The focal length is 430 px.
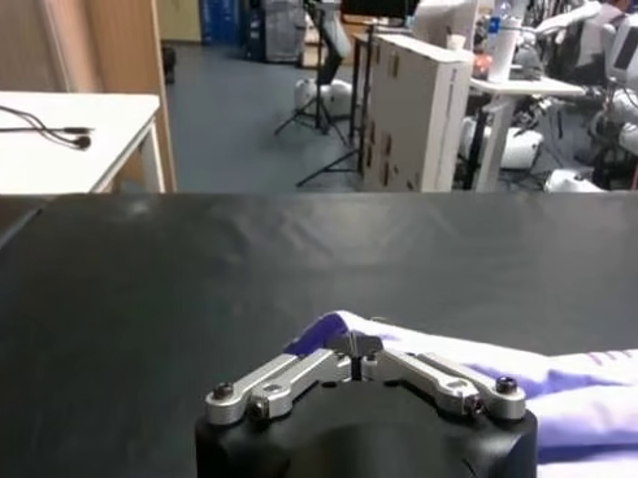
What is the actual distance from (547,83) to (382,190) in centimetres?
73.5

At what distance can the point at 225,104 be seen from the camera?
408.2 cm

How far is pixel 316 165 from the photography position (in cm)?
287.8

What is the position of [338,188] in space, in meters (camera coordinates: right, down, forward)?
(0.118, -0.298, 2.551)

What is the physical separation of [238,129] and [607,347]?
3392mm

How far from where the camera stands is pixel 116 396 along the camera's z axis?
319mm

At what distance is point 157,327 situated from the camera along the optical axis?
381mm

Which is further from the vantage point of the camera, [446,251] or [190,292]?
[446,251]

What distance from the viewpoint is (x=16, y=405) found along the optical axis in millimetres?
311

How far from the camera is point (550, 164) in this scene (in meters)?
2.989

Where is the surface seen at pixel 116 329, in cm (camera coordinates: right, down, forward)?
(-17.7, 7.9, 37.8)

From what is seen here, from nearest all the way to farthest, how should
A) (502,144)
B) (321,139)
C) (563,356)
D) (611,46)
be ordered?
(563,356) → (502,144) → (611,46) → (321,139)

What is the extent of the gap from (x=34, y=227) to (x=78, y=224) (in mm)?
47

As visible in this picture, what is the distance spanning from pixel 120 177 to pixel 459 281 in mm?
2159

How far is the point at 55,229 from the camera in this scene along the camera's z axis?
51.3 cm

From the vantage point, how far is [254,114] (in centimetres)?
383.4

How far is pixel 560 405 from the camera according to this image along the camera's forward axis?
10.93 inches

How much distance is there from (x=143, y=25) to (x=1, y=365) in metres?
1.792

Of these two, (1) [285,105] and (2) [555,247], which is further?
(1) [285,105]

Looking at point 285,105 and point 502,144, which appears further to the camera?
point 285,105

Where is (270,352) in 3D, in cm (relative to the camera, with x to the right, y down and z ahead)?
(-4.0, 9.5, 36.1)

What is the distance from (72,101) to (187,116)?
9.366 ft

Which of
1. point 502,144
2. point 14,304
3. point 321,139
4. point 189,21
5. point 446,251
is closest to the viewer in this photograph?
point 14,304
